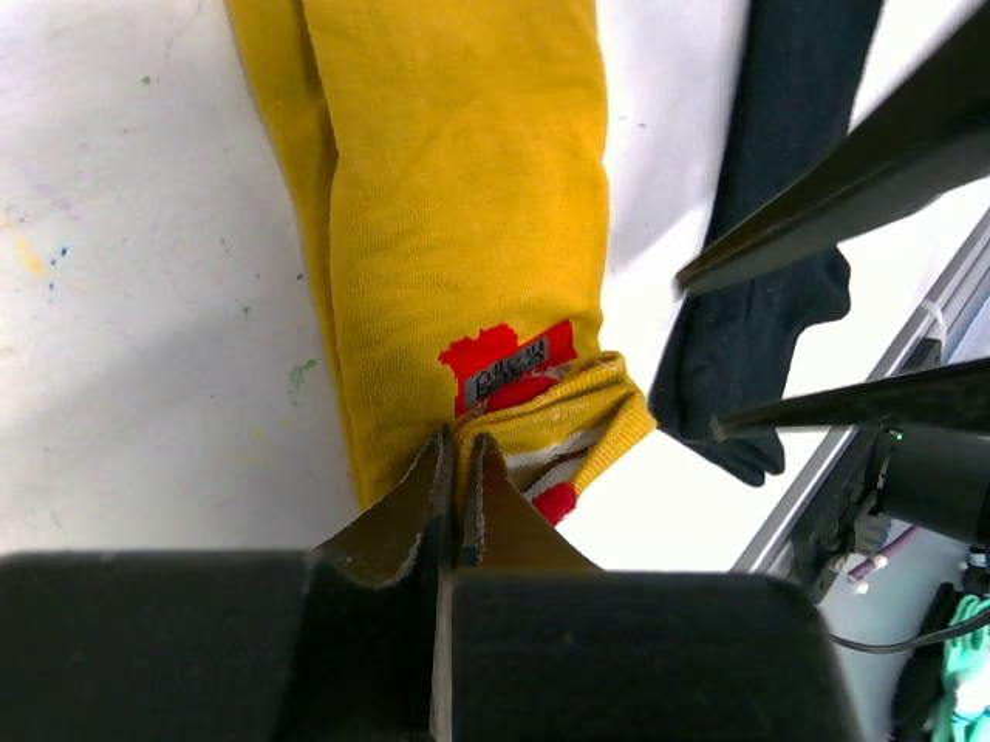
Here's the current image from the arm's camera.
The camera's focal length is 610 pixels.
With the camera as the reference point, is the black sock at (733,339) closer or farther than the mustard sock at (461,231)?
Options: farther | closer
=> farther
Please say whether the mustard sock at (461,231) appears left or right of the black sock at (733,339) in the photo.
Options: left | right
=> left
